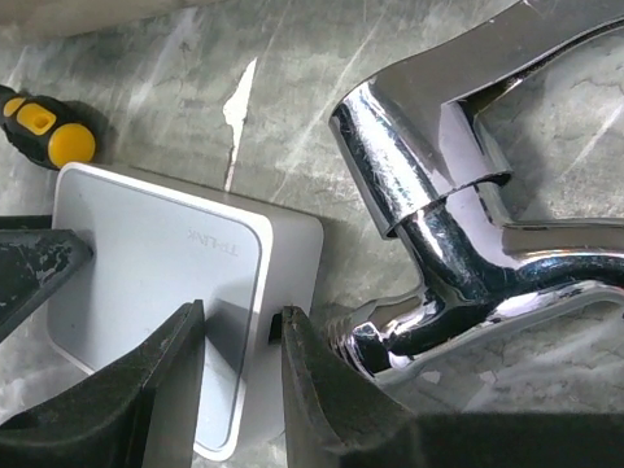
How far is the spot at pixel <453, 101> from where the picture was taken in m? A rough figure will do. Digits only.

0.11

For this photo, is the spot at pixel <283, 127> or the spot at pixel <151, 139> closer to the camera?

spot at pixel <283, 127>

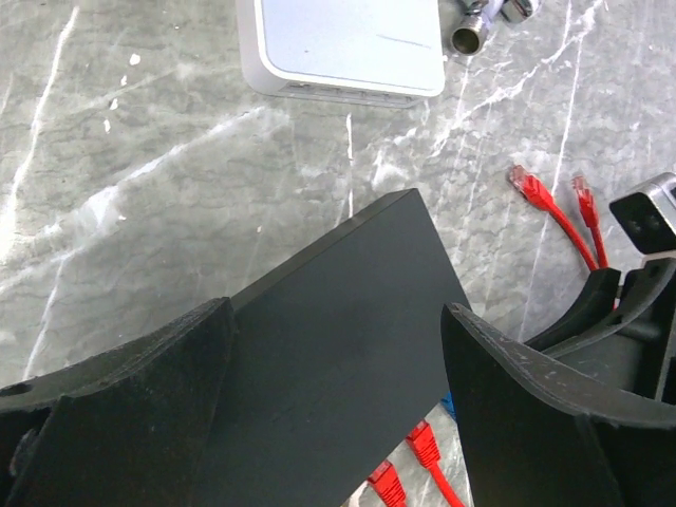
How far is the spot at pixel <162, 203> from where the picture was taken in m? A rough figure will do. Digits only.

0.19

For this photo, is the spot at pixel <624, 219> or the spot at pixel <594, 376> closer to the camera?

spot at pixel <594, 376>

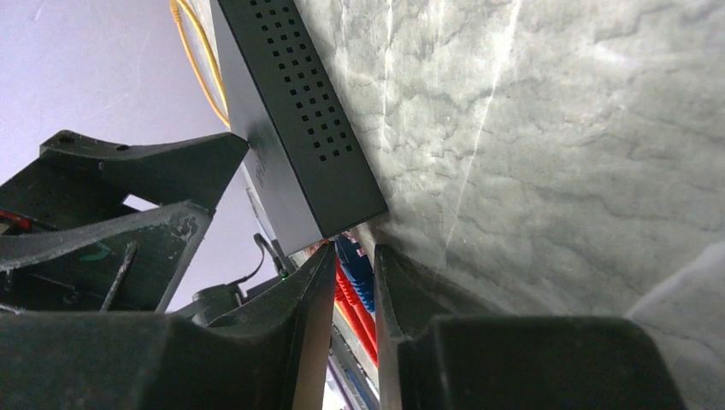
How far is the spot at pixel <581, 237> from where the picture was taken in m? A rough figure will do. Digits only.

0.06

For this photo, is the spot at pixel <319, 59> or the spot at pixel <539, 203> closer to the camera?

spot at pixel <539, 203>

